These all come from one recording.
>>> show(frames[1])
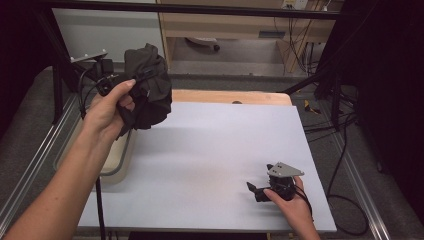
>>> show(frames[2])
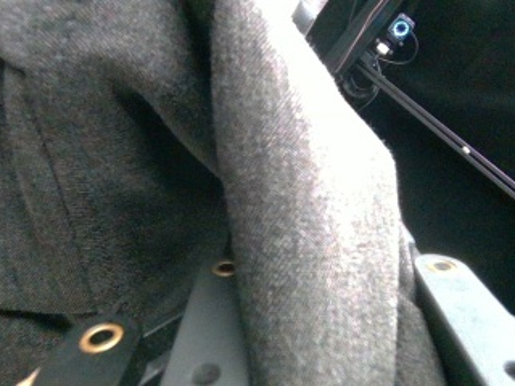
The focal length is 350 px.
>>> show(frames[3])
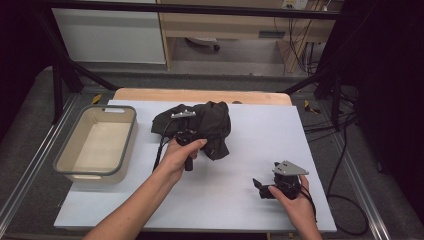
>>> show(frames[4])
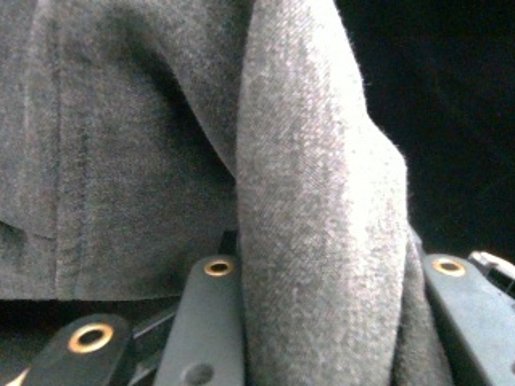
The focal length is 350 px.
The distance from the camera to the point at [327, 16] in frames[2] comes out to 4.2 ft.
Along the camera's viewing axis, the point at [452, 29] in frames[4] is 3.2 ft out.
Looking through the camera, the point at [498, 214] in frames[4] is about 3.2 ft away.
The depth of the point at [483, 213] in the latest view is 3.3 ft.
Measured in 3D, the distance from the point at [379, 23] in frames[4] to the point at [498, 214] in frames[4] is 2.3 ft.
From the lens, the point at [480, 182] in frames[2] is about 3.8 ft away.
